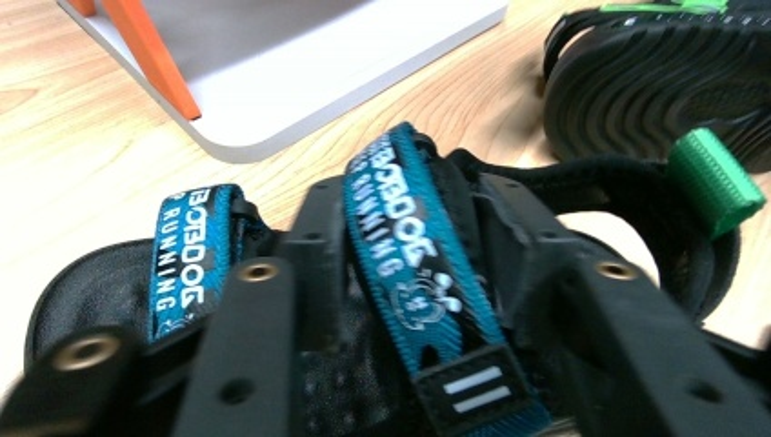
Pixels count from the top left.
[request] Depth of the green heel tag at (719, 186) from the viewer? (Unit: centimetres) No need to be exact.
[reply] About 9 centimetres from the camera.
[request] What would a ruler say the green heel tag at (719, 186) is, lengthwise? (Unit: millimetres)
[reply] 23 millimetres or so.
